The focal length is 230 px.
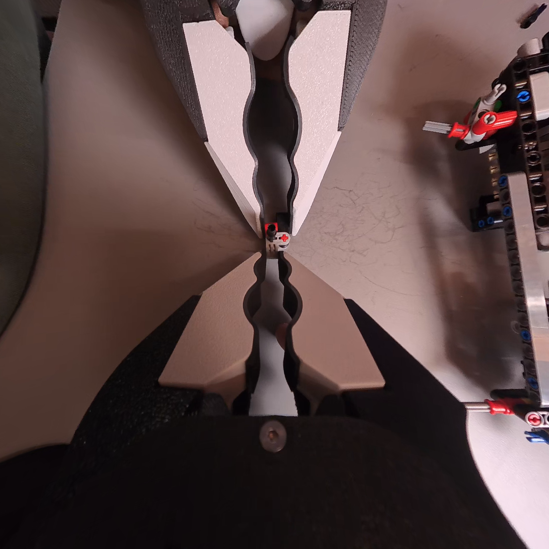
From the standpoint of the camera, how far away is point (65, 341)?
152 mm

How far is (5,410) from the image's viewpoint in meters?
0.147

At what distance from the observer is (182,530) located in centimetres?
3.8

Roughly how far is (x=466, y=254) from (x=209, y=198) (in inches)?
7.23

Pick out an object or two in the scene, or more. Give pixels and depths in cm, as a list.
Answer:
- grey connector [274,244]: 14.8 cm

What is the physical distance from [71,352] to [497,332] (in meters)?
0.282

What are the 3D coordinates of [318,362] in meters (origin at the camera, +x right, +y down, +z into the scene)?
(0.013, 0.027, 0.069)

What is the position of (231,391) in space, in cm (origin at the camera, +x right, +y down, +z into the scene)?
(-1.3, 3.5, 7.0)

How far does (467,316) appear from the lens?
0.155 metres

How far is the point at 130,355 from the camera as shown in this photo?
0.233 ft

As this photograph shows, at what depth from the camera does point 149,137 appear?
0.169 meters

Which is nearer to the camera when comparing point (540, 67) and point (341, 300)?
point (341, 300)

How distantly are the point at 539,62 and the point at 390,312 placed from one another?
0.149 meters

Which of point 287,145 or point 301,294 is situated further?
point 287,145

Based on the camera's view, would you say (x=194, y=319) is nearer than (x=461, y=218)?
Yes

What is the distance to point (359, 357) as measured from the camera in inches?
2.79

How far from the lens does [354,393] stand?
0.203ft

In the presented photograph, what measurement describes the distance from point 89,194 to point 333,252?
0.581ft
